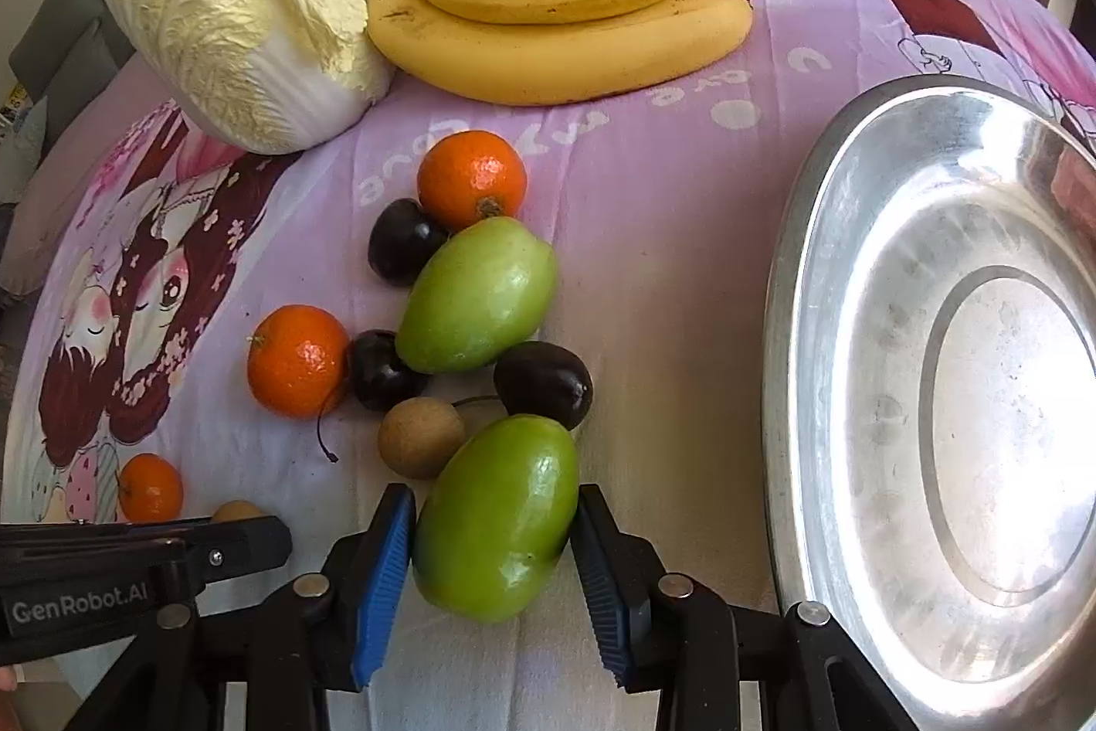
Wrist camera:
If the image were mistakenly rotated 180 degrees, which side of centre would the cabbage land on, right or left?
Right.
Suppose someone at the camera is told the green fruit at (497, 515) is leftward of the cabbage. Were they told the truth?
No.
